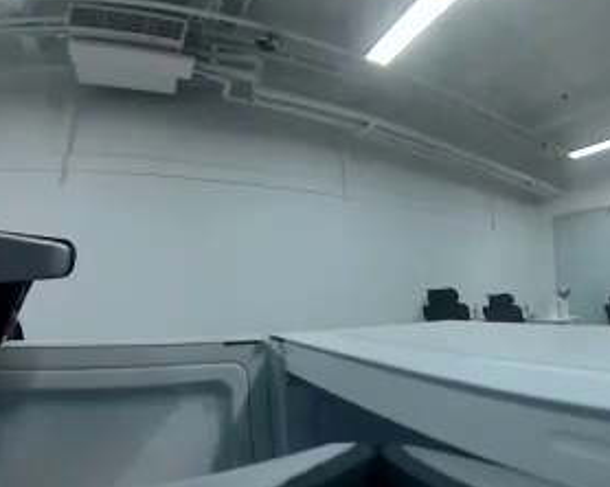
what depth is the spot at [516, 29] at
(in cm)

279

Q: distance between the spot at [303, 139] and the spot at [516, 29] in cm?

262

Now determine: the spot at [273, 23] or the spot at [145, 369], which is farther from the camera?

spot at [273, 23]

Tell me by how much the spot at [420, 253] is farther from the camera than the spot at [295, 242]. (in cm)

53

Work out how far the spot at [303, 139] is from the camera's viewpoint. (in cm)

362

